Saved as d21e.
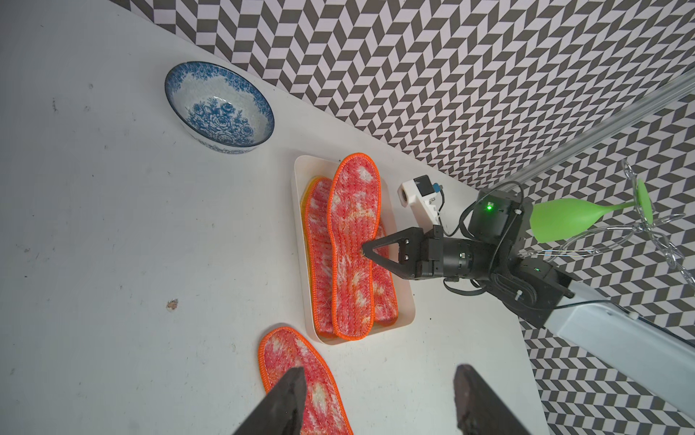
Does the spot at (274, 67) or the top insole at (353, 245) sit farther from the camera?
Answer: The spot at (274, 67)
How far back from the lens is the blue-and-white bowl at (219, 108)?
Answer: Approximately 370mm
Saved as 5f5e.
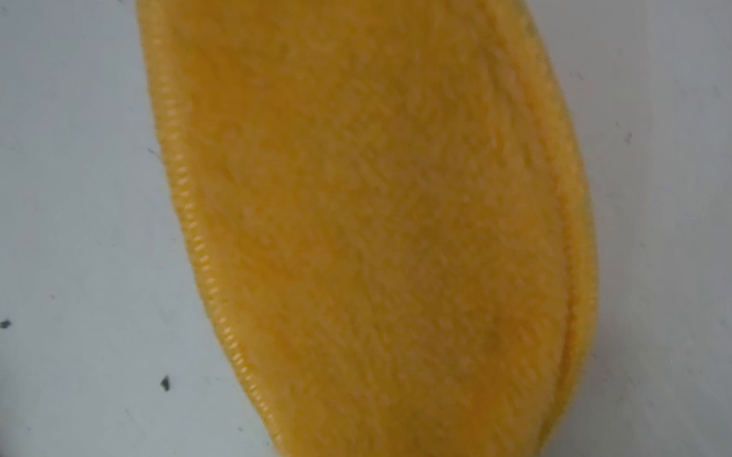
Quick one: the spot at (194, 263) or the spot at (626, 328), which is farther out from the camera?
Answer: The spot at (194, 263)
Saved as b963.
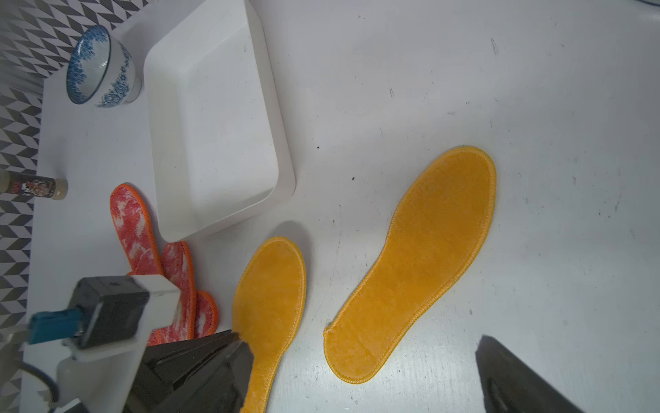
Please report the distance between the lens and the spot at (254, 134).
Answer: Approximately 295mm
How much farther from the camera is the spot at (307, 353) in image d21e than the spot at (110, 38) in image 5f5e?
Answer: 216mm
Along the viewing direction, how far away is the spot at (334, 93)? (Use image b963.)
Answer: Approximately 264mm
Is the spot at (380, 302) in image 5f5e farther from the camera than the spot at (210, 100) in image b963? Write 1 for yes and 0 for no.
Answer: 0
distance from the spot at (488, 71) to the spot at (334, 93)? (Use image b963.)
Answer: Approximately 153mm
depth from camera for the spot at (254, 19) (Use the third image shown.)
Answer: Approximately 288mm
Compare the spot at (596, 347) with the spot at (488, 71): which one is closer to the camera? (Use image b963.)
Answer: The spot at (596, 347)
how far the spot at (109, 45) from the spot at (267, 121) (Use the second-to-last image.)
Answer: Approximately 49mm
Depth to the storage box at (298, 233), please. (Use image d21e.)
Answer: Approximately 378mm
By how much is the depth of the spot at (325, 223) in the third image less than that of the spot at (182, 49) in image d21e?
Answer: 137mm
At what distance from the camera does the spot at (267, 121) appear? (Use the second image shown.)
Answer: Approximately 93mm
